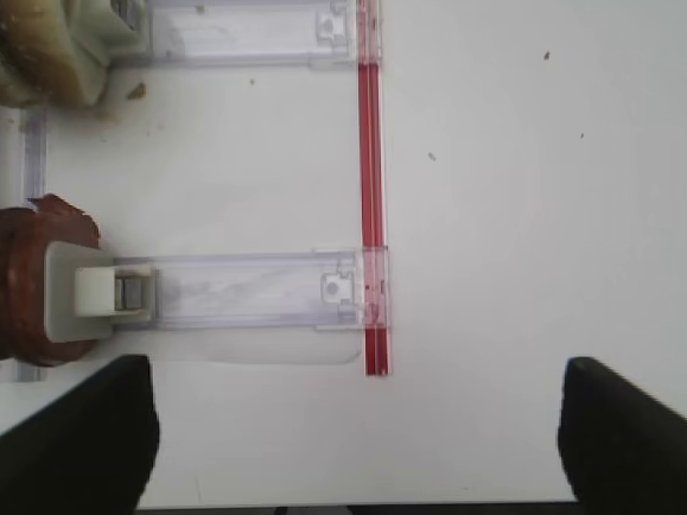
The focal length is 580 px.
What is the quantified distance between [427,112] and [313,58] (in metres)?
0.062

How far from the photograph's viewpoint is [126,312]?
246 mm

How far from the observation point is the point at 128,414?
10.8cm

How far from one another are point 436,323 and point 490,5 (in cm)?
16.0

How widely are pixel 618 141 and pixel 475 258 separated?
9.0 centimetres

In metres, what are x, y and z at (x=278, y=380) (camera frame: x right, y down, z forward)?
(-0.031, 0.058, 0.275)

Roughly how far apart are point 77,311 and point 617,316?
9.35 inches

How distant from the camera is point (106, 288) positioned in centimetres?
23.6

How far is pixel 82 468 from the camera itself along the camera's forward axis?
0.306ft

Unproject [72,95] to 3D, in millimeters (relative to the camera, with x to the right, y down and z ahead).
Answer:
(-113, -68, 246)

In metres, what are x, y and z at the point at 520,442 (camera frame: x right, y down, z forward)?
(0.082, 0.085, 0.269)

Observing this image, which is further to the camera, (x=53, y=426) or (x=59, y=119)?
(x=59, y=119)

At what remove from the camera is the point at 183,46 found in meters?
0.288

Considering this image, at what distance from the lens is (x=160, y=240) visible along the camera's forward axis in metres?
0.281

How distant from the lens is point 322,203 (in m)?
0.280

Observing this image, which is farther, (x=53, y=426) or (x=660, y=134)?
(x=660, y=134)

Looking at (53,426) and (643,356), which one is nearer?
(53,426)

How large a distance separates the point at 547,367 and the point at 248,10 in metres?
0.226

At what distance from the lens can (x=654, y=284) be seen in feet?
0.895

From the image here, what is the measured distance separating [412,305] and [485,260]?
0.041m

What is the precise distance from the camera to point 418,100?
0.283 meters
